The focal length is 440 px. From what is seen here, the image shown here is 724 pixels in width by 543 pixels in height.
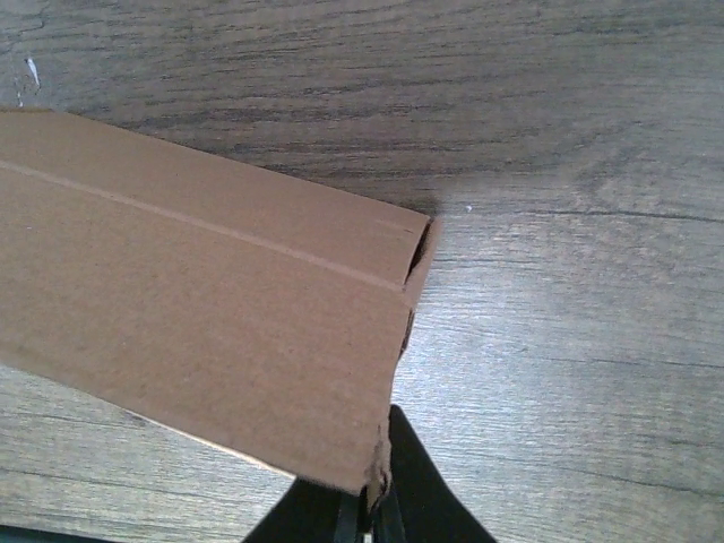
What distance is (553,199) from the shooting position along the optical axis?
170 mm

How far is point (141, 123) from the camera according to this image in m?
0.195

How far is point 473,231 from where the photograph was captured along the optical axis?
17.9 cm

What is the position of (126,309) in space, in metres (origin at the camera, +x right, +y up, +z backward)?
(-0.047, -0.008, -0.089)

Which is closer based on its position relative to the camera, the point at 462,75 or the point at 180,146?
the point at 462,75

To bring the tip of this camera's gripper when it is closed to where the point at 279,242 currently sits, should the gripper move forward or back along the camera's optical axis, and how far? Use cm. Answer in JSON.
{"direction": "forward", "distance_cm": 2.7}

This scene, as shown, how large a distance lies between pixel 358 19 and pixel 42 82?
14.7 centimetres

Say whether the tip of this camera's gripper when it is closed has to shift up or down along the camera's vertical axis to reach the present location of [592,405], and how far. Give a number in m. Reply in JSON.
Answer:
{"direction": "down", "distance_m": 0.023}

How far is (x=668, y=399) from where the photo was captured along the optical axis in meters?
0.181

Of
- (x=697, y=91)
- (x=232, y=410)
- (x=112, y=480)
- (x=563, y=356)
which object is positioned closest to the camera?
(x=232, y=410)

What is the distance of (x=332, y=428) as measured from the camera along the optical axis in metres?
0.073

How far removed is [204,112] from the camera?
0.188 meters

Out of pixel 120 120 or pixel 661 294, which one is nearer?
pixel 661 294

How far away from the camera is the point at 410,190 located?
0.590ft

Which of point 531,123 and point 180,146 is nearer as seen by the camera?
point 531,123

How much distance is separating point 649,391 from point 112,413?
10.35 inches

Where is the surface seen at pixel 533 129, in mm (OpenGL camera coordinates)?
(66, 54, -166)

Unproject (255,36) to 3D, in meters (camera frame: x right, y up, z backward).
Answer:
(-0.042, 0.095, -0.177)

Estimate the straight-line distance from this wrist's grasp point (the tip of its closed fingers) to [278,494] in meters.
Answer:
0.165

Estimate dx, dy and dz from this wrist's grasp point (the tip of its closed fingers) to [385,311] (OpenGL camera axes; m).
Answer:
(0.004, 0.025, -0.009)

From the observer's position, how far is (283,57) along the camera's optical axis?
0.579ft

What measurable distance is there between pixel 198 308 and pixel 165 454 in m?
0.186

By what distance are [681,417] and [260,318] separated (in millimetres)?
185

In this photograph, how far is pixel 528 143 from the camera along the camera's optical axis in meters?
0.167

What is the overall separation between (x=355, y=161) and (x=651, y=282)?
12.6cm

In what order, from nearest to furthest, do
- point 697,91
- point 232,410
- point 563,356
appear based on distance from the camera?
1. point 232,410
2. point 697,91
3. point 563,356

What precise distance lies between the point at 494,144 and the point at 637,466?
15.2 cm
